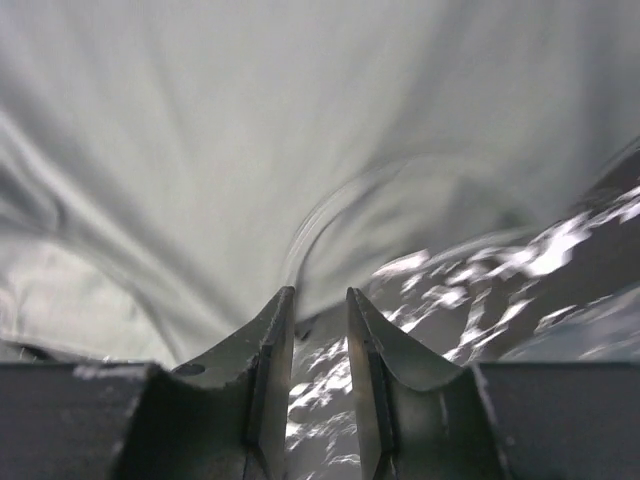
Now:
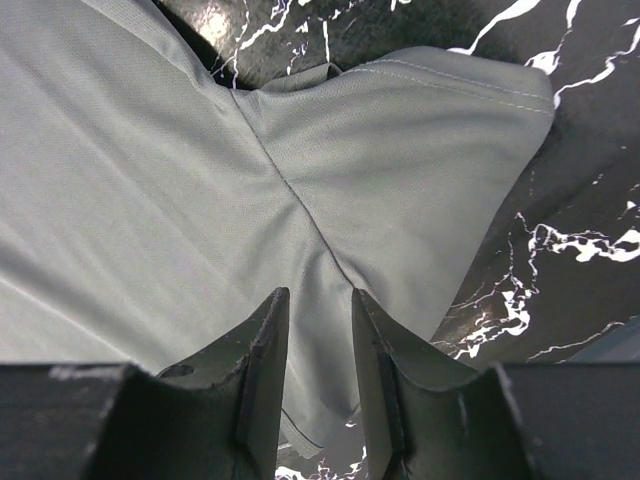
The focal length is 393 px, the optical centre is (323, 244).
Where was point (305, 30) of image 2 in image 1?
out of view
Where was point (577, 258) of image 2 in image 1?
out of view
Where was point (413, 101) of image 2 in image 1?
out of view
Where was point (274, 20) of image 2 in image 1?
out of view
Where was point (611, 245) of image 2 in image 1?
out of view
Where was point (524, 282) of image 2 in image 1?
out of view
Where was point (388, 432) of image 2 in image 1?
on the gripper
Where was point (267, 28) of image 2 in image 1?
out of view
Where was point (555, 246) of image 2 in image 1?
out of view
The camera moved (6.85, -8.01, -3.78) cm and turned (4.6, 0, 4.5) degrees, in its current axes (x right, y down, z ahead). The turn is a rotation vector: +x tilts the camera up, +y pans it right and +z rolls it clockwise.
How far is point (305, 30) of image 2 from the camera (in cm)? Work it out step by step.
In image 1: out of view, so can't triangulate
Depth ≈ 18.4 cm
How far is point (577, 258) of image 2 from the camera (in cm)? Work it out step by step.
In image 1: out of view, so can't triangulate
Depth ≈ 21.0 cm
